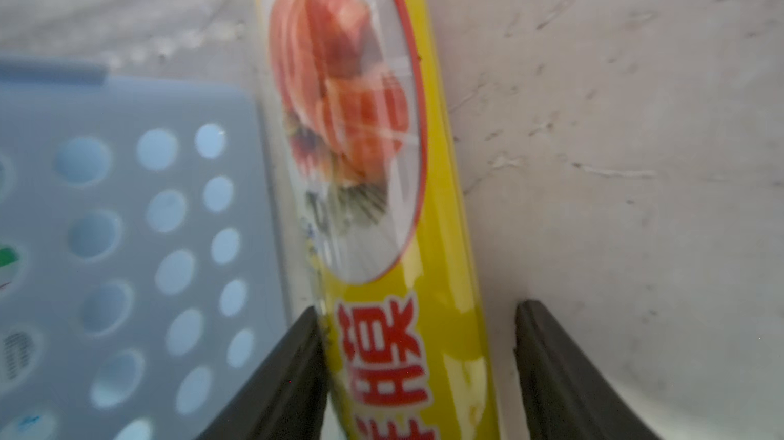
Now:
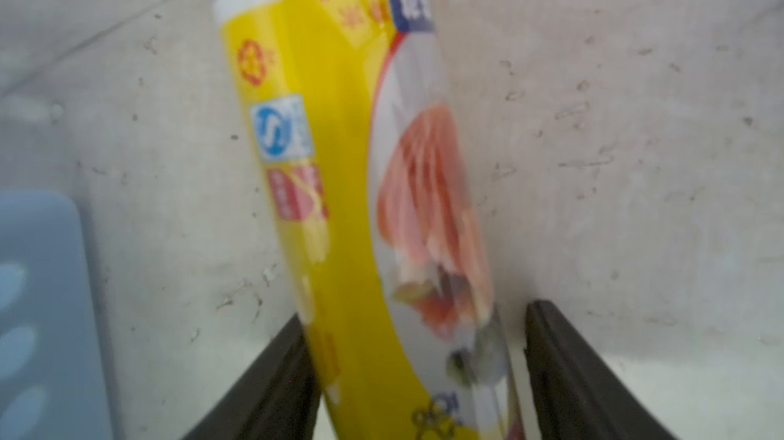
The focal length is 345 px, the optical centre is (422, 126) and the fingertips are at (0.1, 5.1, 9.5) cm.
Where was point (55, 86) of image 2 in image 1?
[239, 8]
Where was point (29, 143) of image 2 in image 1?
[224, 57]
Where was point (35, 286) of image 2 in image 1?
[231, 149]
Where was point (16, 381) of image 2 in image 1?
[223, 216]
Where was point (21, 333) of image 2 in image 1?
[225, 181]
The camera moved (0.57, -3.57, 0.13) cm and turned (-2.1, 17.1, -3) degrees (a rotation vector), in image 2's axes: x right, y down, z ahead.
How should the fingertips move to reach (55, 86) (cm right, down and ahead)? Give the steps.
Match in image 1: (239, 8)
Lens distortion: small
Corrected for the turn = (239, 8) rotated by (2.1, -17.1, 3) degrees = (81, -53)
Disparity in y = -53 - 86 = -139 px
Pixels from centre = -53 - 126 = -179 px
Depth = (focal length * move down - pixels from centre * move ahead) / disparity = (345 * (-3.57) - (-179) * 0.13) / (-139) = (-1231.65 - (-23.27)) / (-139) = -1208.38 / (-139) = 8.7 cm
Right of the camera = (x - centre x) * depth / focal length = (55 - 422) * 8.7 / 345 = -9.3 cm
Down from the camera = (y - centre y) * depth / focal length = (86 - 126) * 8.7 / 345 = -1.0 cm
Offset = (right, down, depth) - fingertips = (-9.3, -1.0, 8.7) - (0.1, 5.1, 9.5) = (-9.4, -6.1, -0.8) cm
Would the fingertips close on that exact spot? no
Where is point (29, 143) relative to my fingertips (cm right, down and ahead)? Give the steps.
Match in image 1: (224, 57)
Lens distortion: small
Corrected for the turn = (224, 57) rotated by (2.1, -17.1, 3) degrees = (55, 7)
Disparity in y = 7 - 143 = -136 px
Pixels from centre = 7 - 126 = -119 px
Depth = (focal length * move down - pixels from centre * move ahead) / disparity = (345 * (-3.57) - (-119) * 0.13) / (-136) = (-1231.65 - (-15.47)) / (-136) = -1216.18 / (-136) = 8.9 cm
Right of the camera = (x - centre x) * depth / focal length = (29 - 422) * 8.9 / 345 = -10.1 cm
Down from the camera = (y - centre y) * depth / focal length = (143 - 126) * 8.9 / 345 = 0.4 cm
Offset = (right, down, depth) - fingertips = (-10.1, 0.4, 8.9) - (0.1, 5.1, 9.5) = (-10.2, -4.7, -0.6) cm
Would the fingertips close on that exact spot? no
